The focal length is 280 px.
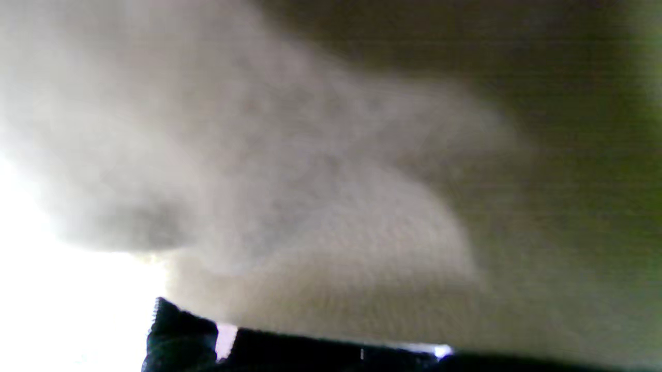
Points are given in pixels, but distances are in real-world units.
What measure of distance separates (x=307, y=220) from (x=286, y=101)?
0.094 feet

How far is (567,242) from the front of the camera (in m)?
0.055

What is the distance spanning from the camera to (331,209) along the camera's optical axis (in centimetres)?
6.9

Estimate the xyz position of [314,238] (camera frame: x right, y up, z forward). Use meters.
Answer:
(-0.002, -0.012, 0.071)

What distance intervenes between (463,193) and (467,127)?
1.4cm

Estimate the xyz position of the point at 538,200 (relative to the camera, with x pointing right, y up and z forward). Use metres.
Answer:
(0.044, -0.002, 0.058)

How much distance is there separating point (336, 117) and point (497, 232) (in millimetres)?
43

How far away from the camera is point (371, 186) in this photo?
6.6 centimetres

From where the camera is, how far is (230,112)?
0.208 ft

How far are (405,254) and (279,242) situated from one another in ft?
0.103

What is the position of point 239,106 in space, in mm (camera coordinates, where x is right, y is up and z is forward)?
(-19, 19, 63)

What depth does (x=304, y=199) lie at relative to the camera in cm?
6.9

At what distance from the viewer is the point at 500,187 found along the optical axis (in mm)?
60

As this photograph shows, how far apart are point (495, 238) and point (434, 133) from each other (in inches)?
1.03

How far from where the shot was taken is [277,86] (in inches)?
2.40

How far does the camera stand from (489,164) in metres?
0.060

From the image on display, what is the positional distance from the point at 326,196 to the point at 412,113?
0.088ft

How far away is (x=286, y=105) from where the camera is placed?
62 millimetres
